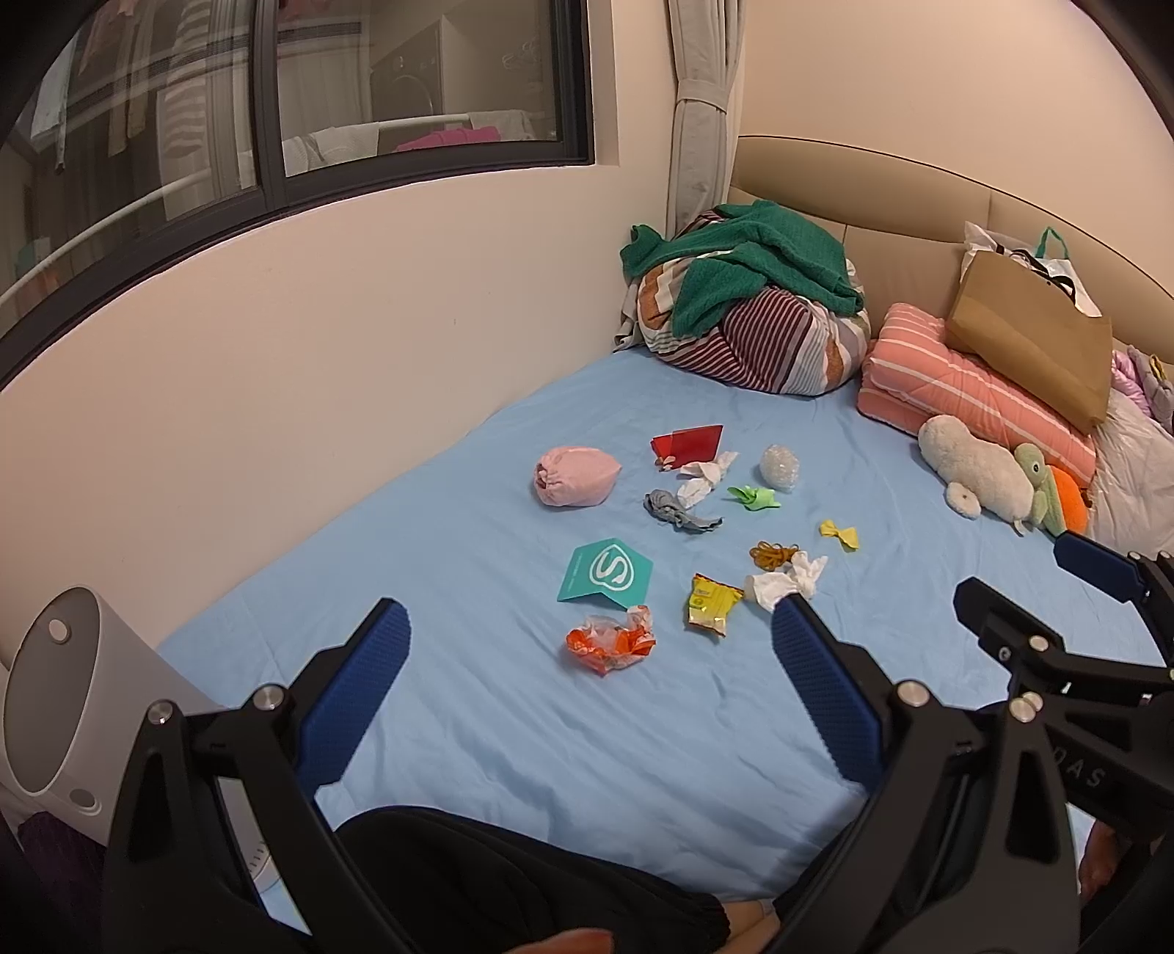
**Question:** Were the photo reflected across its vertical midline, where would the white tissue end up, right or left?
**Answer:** left

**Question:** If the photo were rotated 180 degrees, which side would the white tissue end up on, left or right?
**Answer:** left

